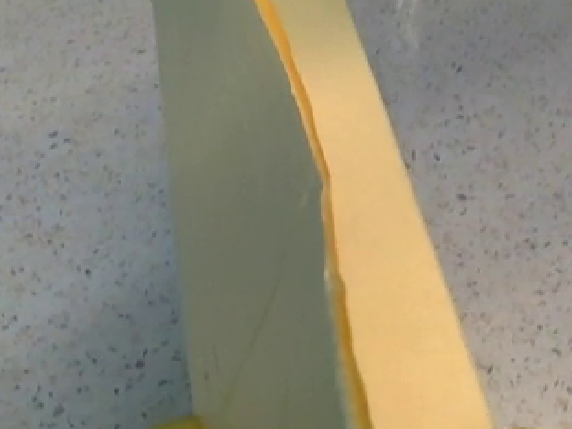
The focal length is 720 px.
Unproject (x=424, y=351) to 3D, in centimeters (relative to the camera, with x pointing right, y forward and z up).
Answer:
(1.8, 9.1, -1.8)

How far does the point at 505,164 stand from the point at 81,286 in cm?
18.9

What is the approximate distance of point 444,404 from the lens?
8.6cm

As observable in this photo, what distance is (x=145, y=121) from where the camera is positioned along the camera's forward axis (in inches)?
13.82

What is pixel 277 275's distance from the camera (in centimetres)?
7.7

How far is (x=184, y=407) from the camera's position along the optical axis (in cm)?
23.9

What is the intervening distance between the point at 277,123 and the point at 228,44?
0.072 ft

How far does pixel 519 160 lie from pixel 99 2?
0.882 ft

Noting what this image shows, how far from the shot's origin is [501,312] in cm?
25.9

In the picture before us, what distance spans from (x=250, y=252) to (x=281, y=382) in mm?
17

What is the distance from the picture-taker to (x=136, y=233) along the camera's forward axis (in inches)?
11.70

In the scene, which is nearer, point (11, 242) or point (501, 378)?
point (501, 378)

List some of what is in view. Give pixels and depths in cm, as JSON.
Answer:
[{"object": "paper box", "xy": [384, 299], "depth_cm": 9.5}]

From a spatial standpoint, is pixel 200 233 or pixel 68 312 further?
pixel 68 312

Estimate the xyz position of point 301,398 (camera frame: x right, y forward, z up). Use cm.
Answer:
(0.2, 6.8, -1.8)

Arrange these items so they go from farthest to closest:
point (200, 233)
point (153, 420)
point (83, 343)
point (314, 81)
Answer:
point (83, 343)
point (153, 420)
point (314, 81)
point (200, 233)

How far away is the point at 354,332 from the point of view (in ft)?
0.296

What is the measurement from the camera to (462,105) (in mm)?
353
